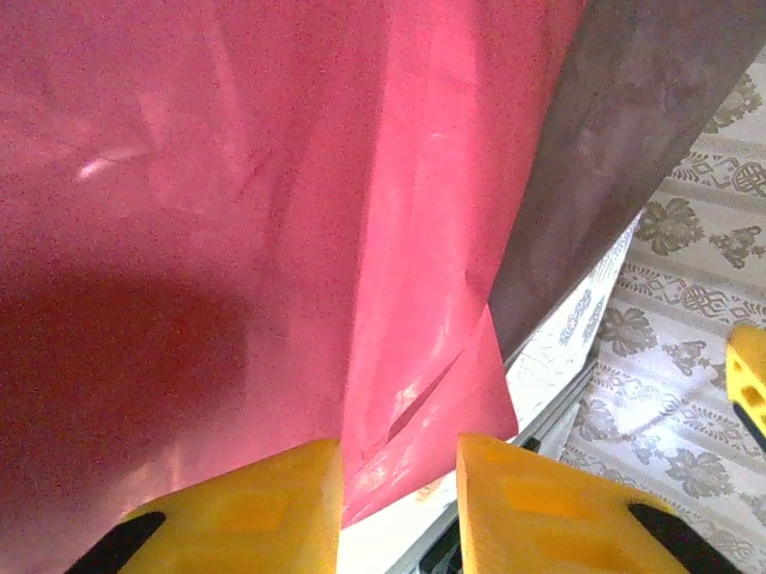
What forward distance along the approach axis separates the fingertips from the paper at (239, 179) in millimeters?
About 28mm.

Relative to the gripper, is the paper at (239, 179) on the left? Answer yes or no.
Yes

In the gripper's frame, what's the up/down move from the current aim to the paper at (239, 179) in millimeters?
Target offset 50mm up.

